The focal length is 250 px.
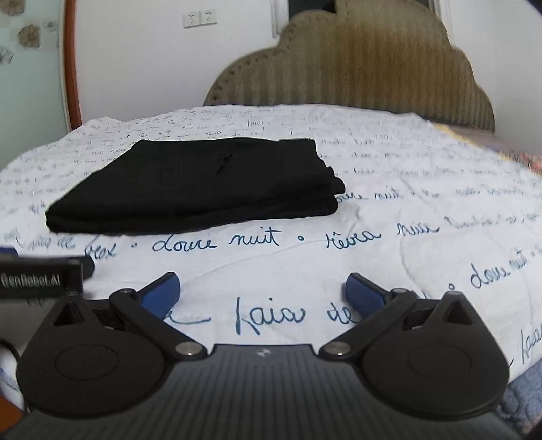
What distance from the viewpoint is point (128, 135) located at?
1.908ft

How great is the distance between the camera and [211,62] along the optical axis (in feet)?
3.533

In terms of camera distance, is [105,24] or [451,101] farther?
[451,101]

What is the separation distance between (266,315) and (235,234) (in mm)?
77

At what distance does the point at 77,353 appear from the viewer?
0.142ft

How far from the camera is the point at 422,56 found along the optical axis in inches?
41.34

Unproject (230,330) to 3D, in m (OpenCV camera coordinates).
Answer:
(-0.016, 0.056, 0.112)

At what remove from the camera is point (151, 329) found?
0.064 m

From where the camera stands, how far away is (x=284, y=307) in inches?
4.97

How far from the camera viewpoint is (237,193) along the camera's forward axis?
0.194 m

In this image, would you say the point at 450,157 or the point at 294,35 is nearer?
the point at 450,157

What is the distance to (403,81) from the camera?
1.130m

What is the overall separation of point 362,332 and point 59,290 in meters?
0.135

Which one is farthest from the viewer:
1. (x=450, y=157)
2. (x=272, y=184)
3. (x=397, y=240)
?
(x=450, y=157)

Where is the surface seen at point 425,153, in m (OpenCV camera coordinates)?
(0.285, -0.107, 0.367)

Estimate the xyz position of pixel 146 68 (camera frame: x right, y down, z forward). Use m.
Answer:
(-0.598, -0.756, 1.047)

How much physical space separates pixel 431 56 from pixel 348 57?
0.604m

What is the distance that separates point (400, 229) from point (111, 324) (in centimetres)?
19.7

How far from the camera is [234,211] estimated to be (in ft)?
0.641

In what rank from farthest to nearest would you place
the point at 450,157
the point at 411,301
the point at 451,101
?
the point at 451,101, the point at 450,157, the point at 411,301

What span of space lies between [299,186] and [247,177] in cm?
4.8

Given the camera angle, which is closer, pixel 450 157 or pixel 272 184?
pixel 272 184

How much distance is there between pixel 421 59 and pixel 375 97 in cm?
44.5
